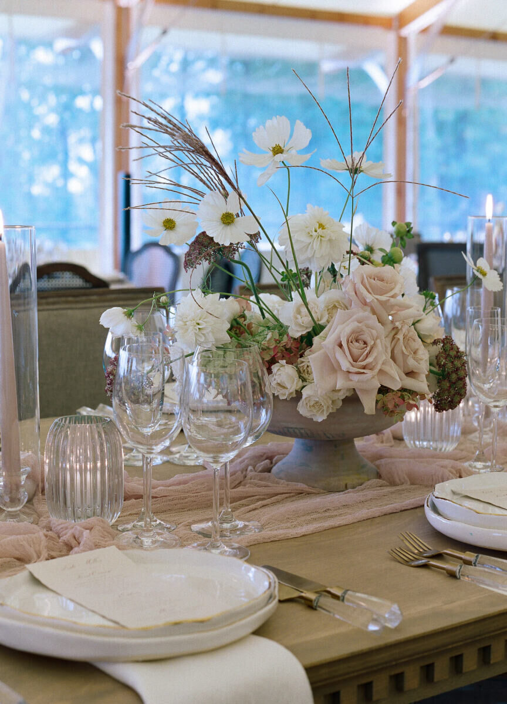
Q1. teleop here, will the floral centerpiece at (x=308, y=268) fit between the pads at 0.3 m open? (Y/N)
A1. N.

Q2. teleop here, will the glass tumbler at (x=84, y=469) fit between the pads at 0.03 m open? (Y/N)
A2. N.

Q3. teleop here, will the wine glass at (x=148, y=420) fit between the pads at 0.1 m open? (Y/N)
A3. Y.

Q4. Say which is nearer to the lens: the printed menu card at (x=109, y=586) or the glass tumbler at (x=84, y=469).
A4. The printed menu card.

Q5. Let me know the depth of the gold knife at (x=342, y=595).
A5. 1.13 m.

